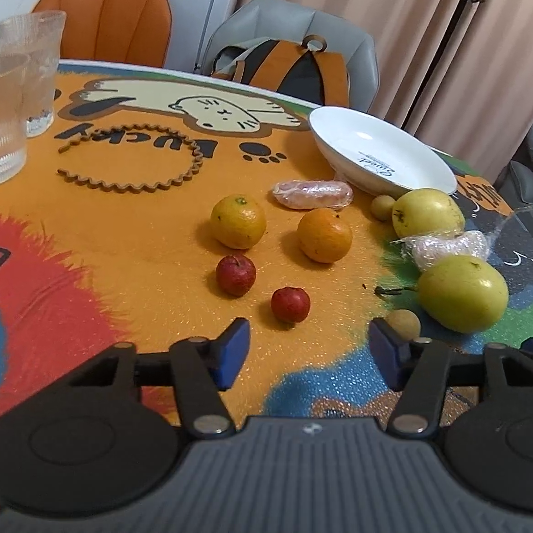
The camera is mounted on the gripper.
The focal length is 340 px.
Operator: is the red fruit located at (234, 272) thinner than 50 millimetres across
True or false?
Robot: true
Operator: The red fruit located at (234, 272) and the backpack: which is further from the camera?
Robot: the backpack
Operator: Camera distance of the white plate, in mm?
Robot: roughly 452 millimetres
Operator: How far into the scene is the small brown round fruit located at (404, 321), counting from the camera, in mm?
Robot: roughly 219 millimetres
